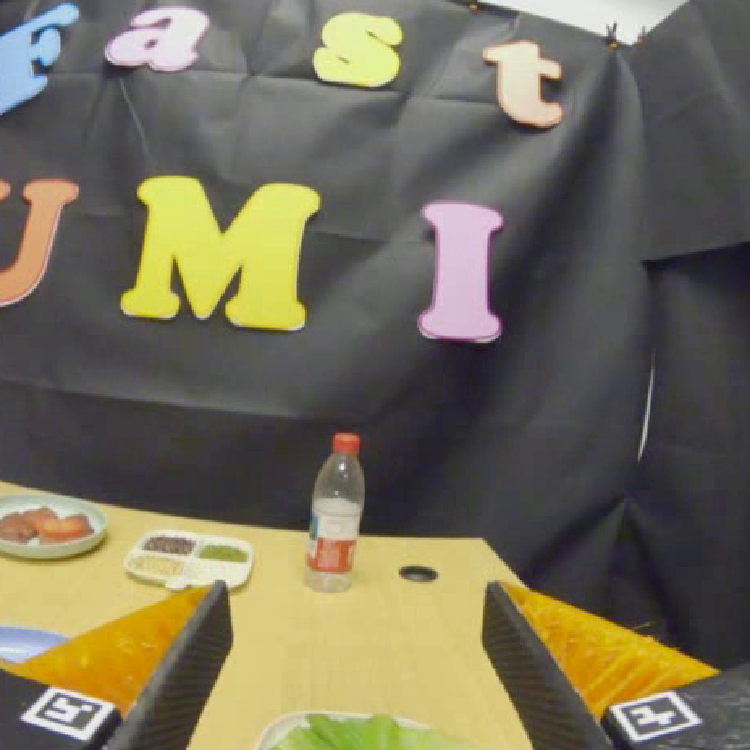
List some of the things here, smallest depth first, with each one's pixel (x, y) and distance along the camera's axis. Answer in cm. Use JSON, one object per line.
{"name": "white divided tray", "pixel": [143, 563], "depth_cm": 55.4}
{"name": "clear plastic bottle", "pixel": [338, 487], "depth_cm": 58.6}
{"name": "colorful foam letter", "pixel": [159, 39], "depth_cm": 87.2}
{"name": "colorful foam letter", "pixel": [262, 244], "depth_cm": 92.5}
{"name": "colorful foam letter", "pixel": [358, 49], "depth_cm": 94.9}
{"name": "colorful foam letter", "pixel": [458, 311], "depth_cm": 97.1}
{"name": "colorful foam letter", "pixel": [521, 65], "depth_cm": 99.5}

